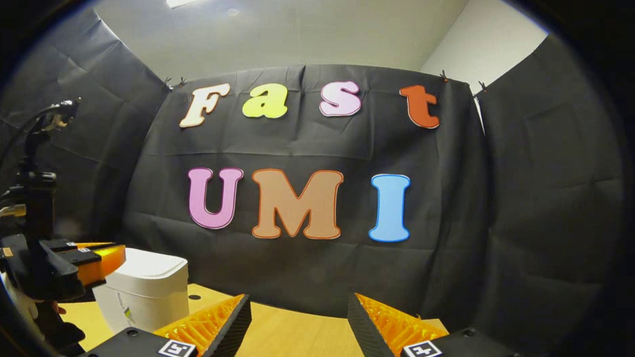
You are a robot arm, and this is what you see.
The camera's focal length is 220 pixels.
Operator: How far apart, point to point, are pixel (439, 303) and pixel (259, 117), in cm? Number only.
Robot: 126.2
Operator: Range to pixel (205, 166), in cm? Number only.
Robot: 96.8
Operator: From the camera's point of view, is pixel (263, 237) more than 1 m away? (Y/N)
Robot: N
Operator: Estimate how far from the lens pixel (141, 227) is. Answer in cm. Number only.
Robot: 91.6
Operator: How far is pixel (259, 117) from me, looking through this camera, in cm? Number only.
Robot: 102.0
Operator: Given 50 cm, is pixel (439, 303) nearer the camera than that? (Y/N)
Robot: N
